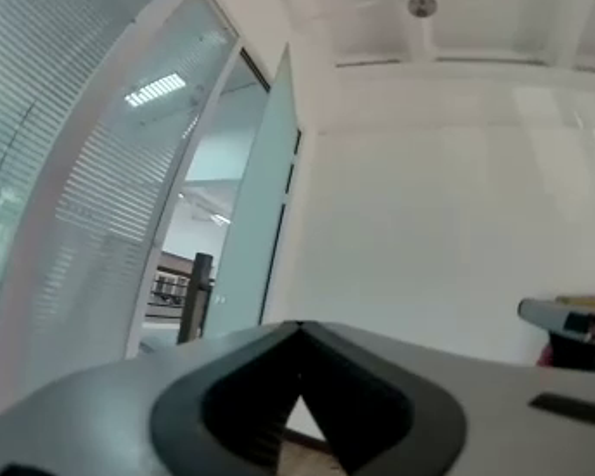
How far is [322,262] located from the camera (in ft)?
6.218

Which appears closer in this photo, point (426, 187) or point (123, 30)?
point (123, 30)

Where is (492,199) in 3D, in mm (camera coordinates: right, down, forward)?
(1346, -223, 1538)

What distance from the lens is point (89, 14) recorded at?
51.8cm

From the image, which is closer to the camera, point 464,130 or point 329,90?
point 464,130

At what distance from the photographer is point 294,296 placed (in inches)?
74.83

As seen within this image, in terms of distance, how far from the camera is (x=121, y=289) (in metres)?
0.855

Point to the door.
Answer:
(262, 213)

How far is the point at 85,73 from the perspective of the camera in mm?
586

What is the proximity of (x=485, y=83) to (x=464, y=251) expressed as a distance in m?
1.631

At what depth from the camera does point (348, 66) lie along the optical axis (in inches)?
95.09

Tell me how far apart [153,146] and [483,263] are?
6.306 ft

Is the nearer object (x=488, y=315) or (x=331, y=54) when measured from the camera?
(x=488, y=315)

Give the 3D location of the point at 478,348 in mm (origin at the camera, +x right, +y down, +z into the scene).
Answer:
(1089, 716, 1386)

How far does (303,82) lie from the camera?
73.73 inches

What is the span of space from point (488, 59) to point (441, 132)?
1133 mm

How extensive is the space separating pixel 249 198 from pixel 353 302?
3.520ft

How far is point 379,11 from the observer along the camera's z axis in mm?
1848
